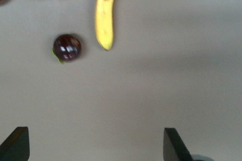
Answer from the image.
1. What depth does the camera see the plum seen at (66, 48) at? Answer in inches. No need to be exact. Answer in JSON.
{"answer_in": 18}
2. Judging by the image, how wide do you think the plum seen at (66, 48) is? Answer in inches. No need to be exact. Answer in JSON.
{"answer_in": 2}
